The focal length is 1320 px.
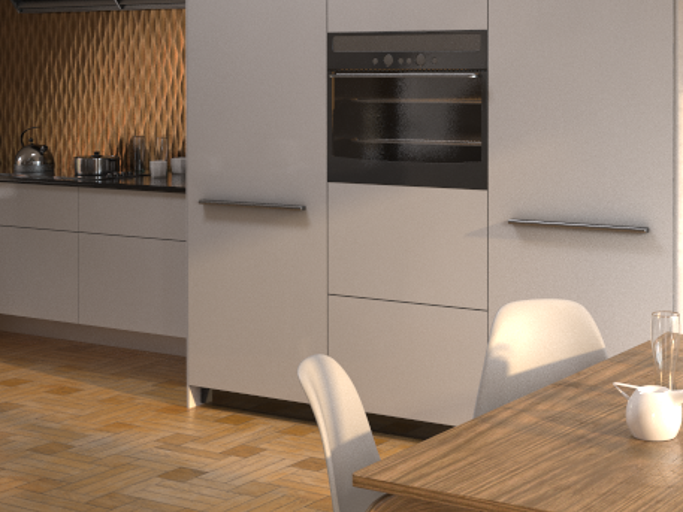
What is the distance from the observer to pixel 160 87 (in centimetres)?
689

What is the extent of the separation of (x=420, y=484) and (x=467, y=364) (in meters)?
2.79

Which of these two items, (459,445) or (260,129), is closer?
(459,445)

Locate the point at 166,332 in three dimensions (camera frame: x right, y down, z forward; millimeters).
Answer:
(-778, 332, 6205)

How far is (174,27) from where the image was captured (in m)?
6.79

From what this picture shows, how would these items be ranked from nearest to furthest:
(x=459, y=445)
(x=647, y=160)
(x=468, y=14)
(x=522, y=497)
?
(x=522, y=497)
(x=459, y=445)
(x=647, y=160)
(x=468, y=14)

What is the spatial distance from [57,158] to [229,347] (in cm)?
216

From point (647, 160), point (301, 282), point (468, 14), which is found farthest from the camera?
point (301, 282)

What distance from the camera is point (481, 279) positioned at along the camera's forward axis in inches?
196

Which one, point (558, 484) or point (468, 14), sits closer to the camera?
point (558, 484)

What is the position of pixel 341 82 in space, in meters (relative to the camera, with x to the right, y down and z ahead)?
(0.00, -0.68, 5.25)

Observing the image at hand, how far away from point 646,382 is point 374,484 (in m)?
0.87

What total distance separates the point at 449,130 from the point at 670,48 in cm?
95

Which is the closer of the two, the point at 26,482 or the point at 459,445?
the point at 459,445

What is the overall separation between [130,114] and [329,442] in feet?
14.5

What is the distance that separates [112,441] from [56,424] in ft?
1.27

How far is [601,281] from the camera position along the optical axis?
15.3ft

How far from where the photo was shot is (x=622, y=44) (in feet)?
14.8

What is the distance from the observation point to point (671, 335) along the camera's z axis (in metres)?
2.72

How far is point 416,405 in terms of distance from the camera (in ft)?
17.1

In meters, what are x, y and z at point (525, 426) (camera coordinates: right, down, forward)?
(0.36, 0.33, 2.61)

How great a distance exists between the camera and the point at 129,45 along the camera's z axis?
6.99 meters

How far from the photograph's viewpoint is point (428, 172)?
5049 millimetres
